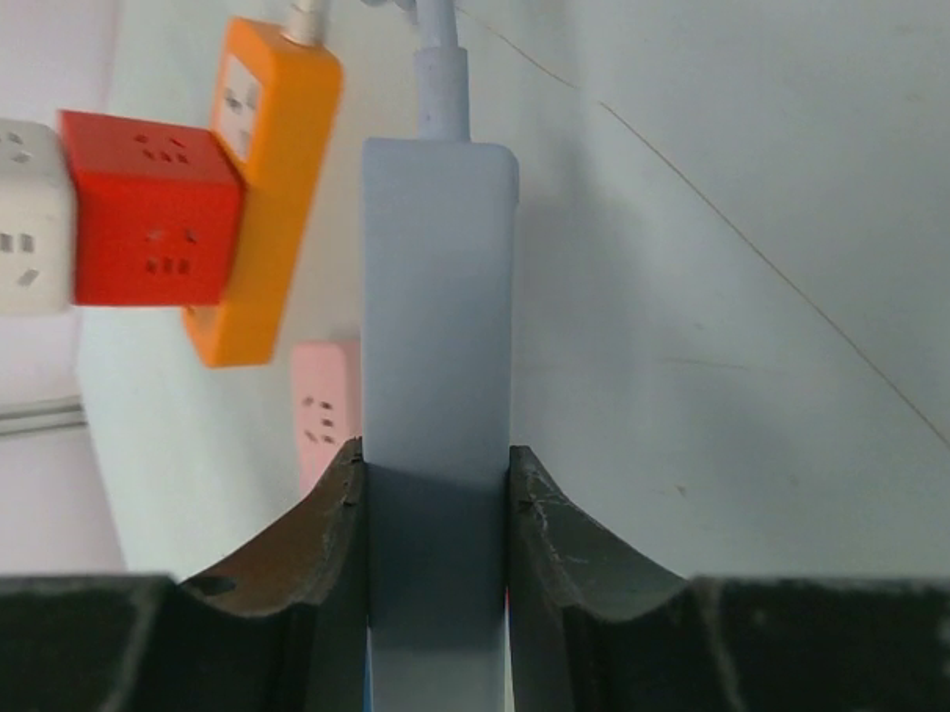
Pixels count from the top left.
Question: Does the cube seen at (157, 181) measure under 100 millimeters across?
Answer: yes

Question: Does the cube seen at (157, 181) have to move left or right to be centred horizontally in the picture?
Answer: right

